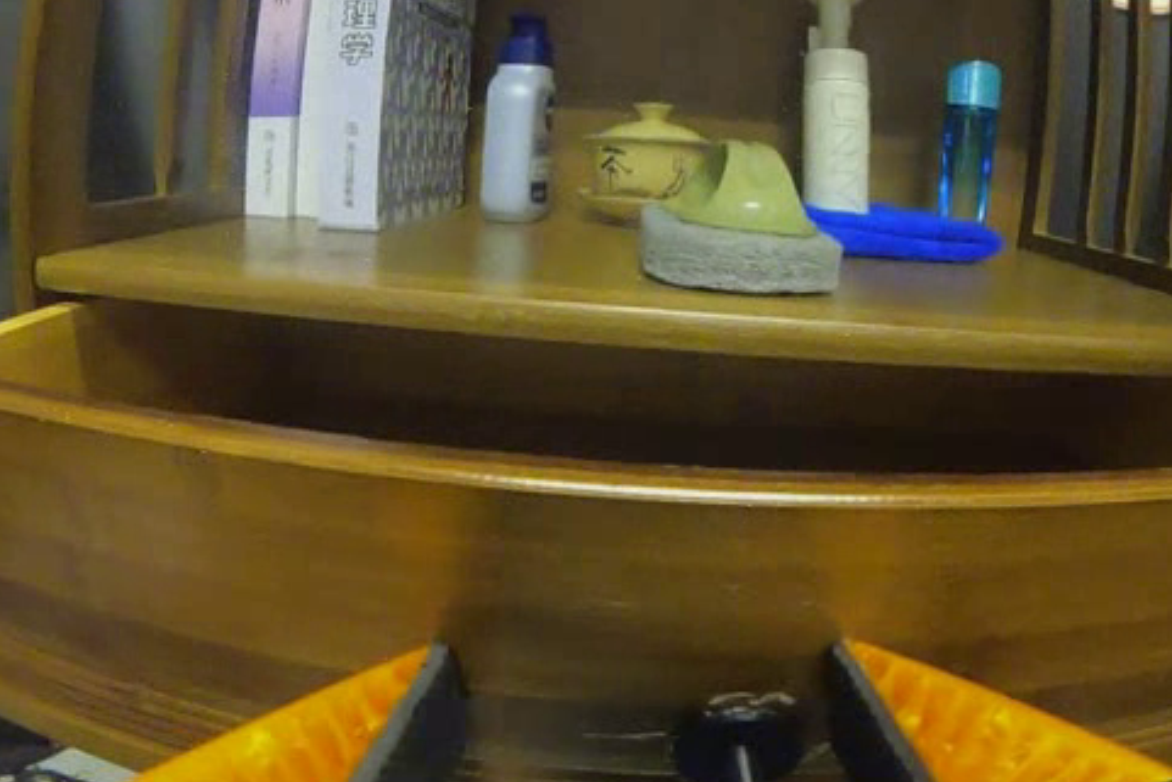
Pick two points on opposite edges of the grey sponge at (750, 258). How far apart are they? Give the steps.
Physical span: about 7.4 cm
Edges: (640, 240), (837, 273)
Apparent span = sqrt((837 - 640)^2 + (273 - 240)^2) = 200 px
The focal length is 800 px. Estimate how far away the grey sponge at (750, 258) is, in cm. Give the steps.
Distance from the camera = focal length * physical span / apparent span = 800 * 7.4 / 200 = 29.6 cm
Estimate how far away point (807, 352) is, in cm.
24.4
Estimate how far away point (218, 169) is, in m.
0.38
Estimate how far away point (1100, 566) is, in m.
0.14
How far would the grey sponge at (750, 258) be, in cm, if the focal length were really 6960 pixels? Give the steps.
Distance from the camera = focal length * physical span / apparent span = 6960 * 7.4 / 200 = 257.5 cm
